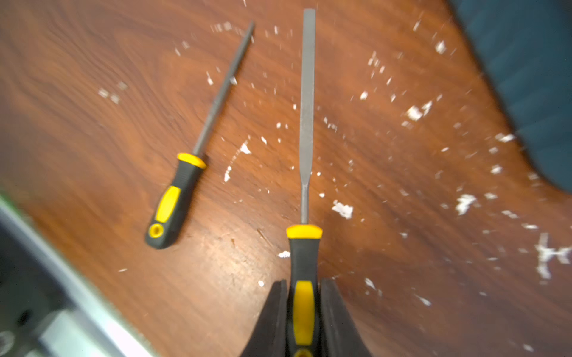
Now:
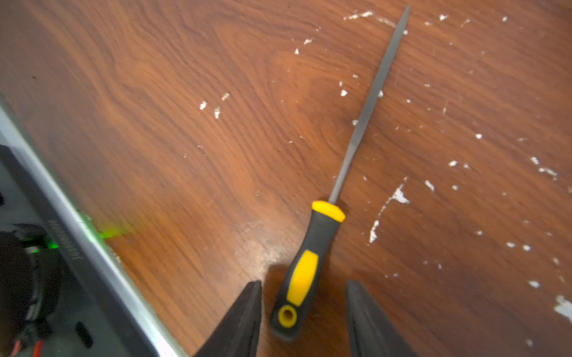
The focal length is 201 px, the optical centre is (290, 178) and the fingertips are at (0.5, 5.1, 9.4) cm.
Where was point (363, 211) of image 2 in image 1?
[221, 161]
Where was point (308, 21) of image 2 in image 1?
[186, 31]
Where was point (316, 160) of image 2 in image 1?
[189, 129]
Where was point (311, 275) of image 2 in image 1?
[174, 202]
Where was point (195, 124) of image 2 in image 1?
[97, 107]
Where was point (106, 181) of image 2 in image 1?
[17, 157]
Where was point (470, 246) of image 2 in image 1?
[287, 176]
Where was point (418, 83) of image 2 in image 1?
[259, 74]
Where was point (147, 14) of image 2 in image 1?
[56, 21]
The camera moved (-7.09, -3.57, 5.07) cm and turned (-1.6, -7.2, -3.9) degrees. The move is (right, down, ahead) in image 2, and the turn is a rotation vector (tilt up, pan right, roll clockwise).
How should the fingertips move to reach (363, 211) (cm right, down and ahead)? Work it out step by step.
Same point in image 1: (221, 161)
Lens distortion: small
With the camera's turn undone = (221, 161) rotated by (1.6, 7.2, 3.9) degrees = (249, 152)
Parallax in x = 249 - 363 = -114 px
Pixels from centre = 249 - 290 = -41 px
Depth = (focal length * move right - pixels from centre * move ahead) / parallax = (201 * (-7.09) - (-41) * 5.07) / (-114) = (-1425.09 - (-207.87)) / (-114) = -1217.22 / (-114) = 10.7 cm
Right of the camera: about 3.9 cm
Down from the camera: about 1.6 cm
Offset = (right, down, depth) - fingertips = (3.9, 1.6, 10.7) - (0.5, 5.1, 9.4) = (3.4, -3.5, 1.3) cm
Would closing now pinch that exact spot? no
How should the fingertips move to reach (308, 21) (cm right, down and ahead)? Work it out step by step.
Same point in image 1: (186, 31)
Lens distortion: small
With the camera's turn undone = (186, 31) rotated by (1.6, 7.2, 3.9) degrees = (224, 24)
Parallax in x = 224 - 308 = -84 px
Pixels from centre = 224 - 290 = -66 px
Depth = (focal length * move right - pixels from centre * move ahead) / parallax = (201 * (-7.09) - (-66) * 5.07) / (-84) = (-1425.09 - (-334.62)) / (-84) = -1090.47 / (-84) = 13.0 cm
Right of the camera: about 1.1 cm
Down from the camera: about -9.5 cm
Offset = (right, down, depth) - fingertips = (1.1, -9.5, 13.0) - (0.5, 5.1, 9.4) = (0.6, -14.6, 3.6) cm
Would closing now pinch that exact spot? no
